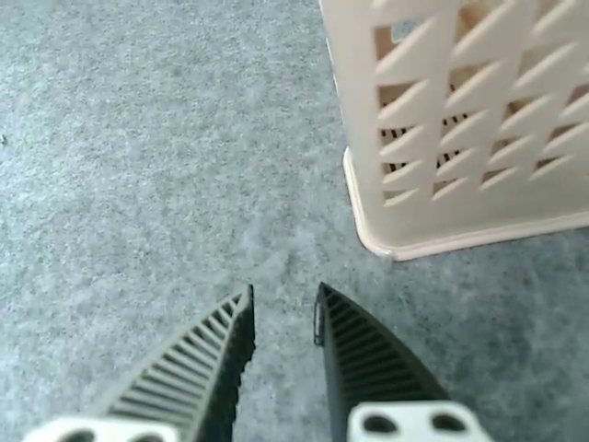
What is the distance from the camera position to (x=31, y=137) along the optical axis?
27.5 cm

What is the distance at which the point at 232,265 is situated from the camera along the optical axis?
19.4 centimetres

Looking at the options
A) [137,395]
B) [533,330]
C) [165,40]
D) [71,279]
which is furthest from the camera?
[165,40]

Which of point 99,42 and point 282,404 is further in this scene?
point 99,42

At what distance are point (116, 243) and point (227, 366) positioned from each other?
14.8 cm

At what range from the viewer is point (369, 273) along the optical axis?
0.176 m

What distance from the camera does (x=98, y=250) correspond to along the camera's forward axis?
0.218 meters

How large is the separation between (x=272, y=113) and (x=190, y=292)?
106 mm

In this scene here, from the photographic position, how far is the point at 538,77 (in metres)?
0.099

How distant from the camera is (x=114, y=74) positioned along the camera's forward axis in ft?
0.930

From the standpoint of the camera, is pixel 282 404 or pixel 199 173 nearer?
pixel 282 404

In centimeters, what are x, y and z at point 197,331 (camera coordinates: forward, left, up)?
(10.2, 2.3, -2.7)

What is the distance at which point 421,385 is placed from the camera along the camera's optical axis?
7.8cm

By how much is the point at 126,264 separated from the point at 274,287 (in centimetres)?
8.0

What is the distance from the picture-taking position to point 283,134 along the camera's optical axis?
22.2cm

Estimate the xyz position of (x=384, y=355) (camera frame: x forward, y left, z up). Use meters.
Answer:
(0.087, -0.019, -0.028)

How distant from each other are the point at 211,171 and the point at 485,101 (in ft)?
0.490

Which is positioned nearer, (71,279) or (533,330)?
(533,330)

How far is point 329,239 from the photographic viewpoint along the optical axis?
0.188 metres

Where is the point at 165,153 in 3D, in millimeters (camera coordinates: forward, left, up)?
(237, 73, 39)

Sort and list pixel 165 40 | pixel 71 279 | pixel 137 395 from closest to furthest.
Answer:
pixel 137 395 < pixel 71 279 < pixel 165 40

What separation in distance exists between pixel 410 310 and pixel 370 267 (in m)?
0.024

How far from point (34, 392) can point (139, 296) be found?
62mm
